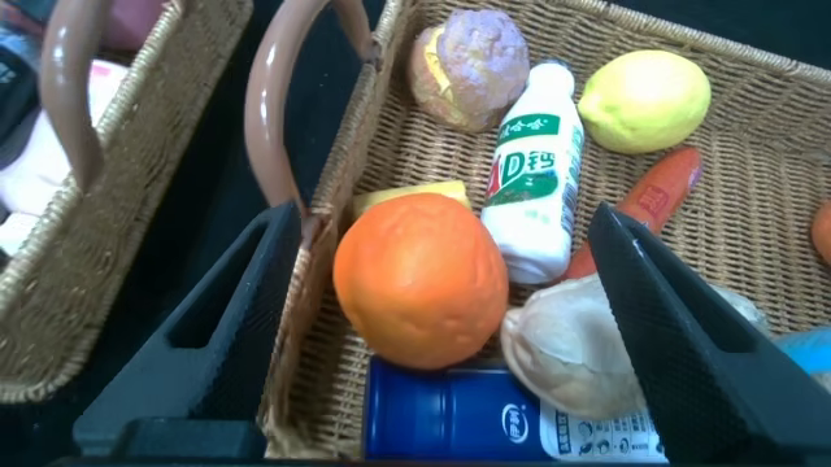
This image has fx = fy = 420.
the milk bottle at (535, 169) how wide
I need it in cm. 4.8 cm.
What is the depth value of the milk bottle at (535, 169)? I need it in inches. 9.1 in.
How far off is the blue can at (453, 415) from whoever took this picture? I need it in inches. 6.8 in.
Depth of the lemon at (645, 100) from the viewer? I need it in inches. 10.1 in.
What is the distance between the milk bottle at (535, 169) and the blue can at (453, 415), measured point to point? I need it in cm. 13.4 cm.
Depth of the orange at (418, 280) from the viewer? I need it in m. 0.157 m.
